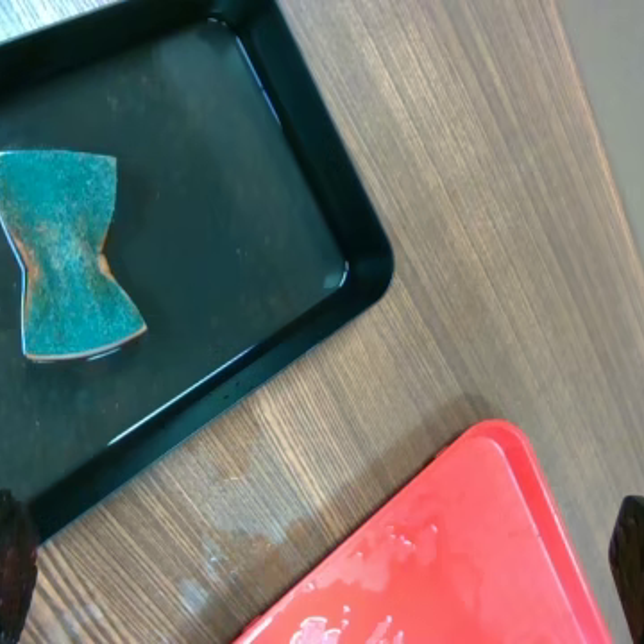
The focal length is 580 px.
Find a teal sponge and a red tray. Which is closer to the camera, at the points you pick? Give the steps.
Teal sponge: at (70, 278), depth ≈ 25.7 cm
Red tray: at (467, 555), depth ≈ 42.1 cm
Compare the depths: 25.7 < 42.1
Answer: teal sponge
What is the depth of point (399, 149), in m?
0.39
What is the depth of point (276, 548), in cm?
34.6
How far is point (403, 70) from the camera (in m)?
0.39
